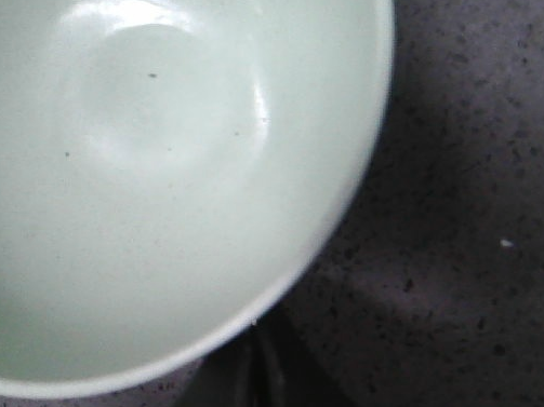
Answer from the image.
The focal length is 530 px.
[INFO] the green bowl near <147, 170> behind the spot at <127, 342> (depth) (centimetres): 4.1
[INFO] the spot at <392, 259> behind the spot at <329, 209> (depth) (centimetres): 4.9
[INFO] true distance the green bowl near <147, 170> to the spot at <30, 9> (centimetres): 5.5
